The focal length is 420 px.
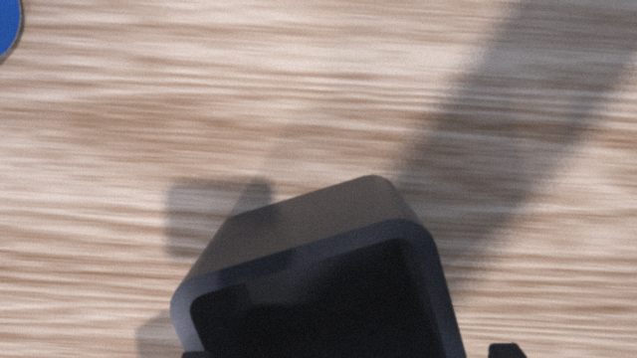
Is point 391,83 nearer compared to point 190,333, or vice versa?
point 190,333

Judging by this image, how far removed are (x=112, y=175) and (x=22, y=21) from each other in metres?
0.08

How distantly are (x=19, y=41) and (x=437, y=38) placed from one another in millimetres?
204

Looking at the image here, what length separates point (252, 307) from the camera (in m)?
0.23

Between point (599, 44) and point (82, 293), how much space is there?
300mm

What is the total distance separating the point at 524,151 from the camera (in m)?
0.22

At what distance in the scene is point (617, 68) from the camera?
208 millimetres

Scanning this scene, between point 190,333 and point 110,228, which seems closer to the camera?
point 190,333

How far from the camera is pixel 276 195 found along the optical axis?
22.2 cm

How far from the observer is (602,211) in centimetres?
22.4

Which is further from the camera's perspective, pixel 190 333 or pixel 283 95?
pixel 283 95

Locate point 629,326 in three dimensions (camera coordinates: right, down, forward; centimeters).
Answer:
(17.6, 8.4, 23.8)

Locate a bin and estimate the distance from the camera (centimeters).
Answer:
(323, 292), 23.1 centimeters

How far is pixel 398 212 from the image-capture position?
6.08 inches

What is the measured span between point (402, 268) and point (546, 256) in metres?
0.08

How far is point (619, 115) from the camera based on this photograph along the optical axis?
0.698ft

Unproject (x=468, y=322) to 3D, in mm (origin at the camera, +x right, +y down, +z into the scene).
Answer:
(85, 81, 238)

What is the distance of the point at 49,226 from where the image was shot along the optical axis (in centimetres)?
22.6
